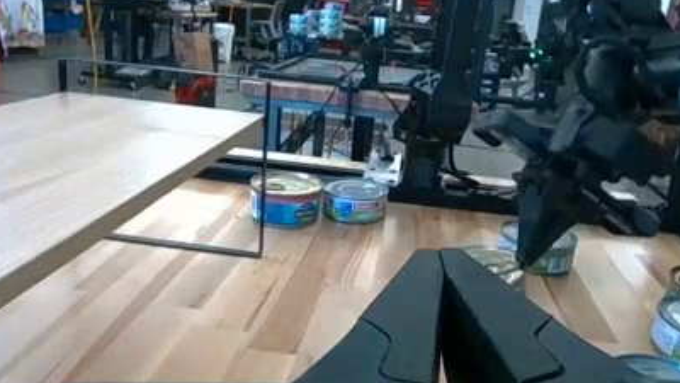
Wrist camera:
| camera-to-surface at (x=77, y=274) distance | 520 millimetres |
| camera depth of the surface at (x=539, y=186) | 453 millimetres |
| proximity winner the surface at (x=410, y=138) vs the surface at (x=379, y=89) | The surface at (x=410, y=138) |
